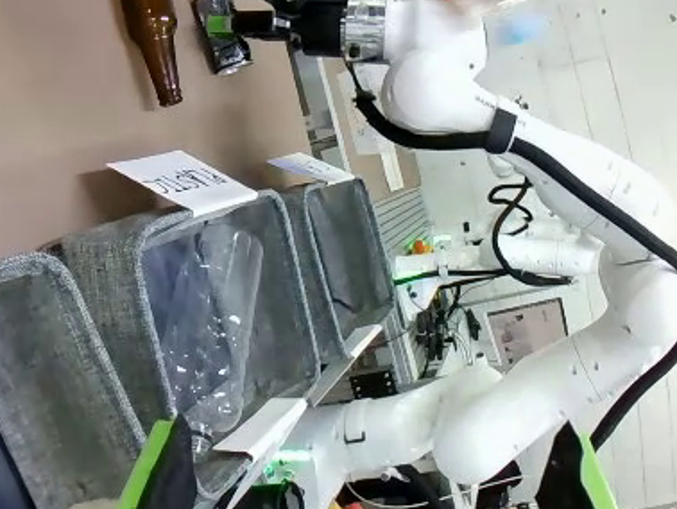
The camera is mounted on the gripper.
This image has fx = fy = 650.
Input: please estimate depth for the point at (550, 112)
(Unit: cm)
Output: Approximately 289.9 centimeters
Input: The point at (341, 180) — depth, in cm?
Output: Approximately 91.0 centimeters
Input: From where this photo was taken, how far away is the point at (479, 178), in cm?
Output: Approximately 305.1 centimeters
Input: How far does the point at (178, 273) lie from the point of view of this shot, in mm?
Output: Approximately 645 millimeters
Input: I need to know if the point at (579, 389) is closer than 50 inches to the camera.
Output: Yes
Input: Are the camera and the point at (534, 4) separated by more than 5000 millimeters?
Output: No
